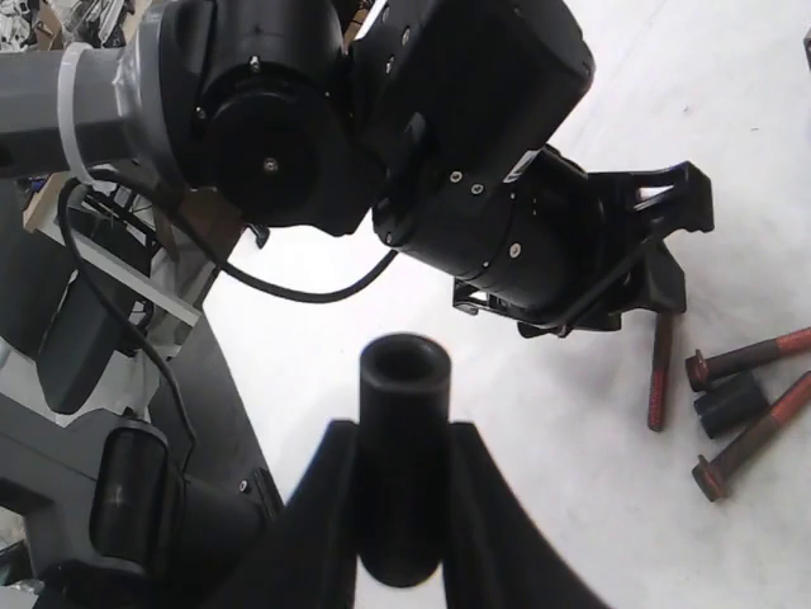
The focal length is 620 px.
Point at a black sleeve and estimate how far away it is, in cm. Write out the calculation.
Pixel: (403, 433)
Edge pixels: (356, 460), (449, 460)
Size in pixels = 449 - 356 = 93 px
Actual size ≈ 1.6 cm
Depth = focal length · actual size / size in pixels = 620 · 1.6 / 93 = 10.7 cm
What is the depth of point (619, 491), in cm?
32.6
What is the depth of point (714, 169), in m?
0.38
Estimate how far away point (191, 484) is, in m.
0.43
